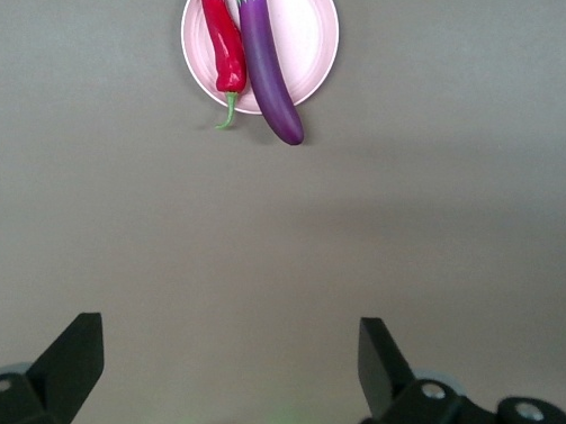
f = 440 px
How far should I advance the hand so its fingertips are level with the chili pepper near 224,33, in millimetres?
about 397 millimetres

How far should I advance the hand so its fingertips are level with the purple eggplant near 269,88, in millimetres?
about 378 millimetres

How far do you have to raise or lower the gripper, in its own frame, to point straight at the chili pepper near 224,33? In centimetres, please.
20.8 centimetres up

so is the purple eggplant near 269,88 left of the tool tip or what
no

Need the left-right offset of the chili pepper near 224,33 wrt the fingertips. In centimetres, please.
3.3 centimetres to the left

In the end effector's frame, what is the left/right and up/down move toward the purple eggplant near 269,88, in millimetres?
22 millimetres to the right / 138 millimetres up

